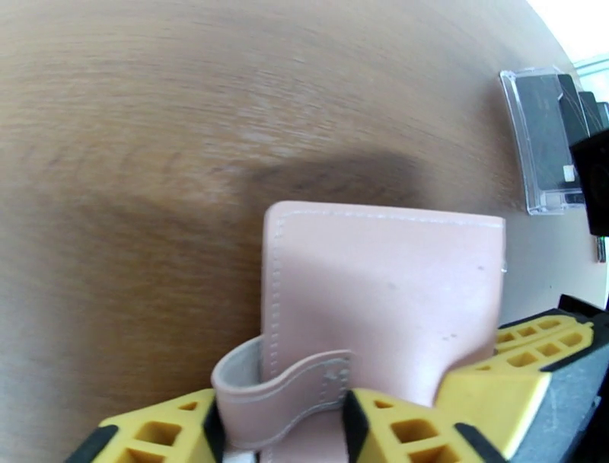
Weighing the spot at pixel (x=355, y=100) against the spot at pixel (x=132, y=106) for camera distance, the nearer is the spot at pixel (x=132, y=106).
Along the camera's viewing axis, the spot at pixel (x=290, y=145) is 4.1 inches out.
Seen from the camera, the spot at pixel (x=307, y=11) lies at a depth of 4.2 inches.
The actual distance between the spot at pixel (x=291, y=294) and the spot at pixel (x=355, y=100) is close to 3.1 inches.
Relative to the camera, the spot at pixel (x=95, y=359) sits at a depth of 3.0 inches.
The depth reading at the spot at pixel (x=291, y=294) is 3.2 inches.
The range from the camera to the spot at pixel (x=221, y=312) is 3.7 inches.
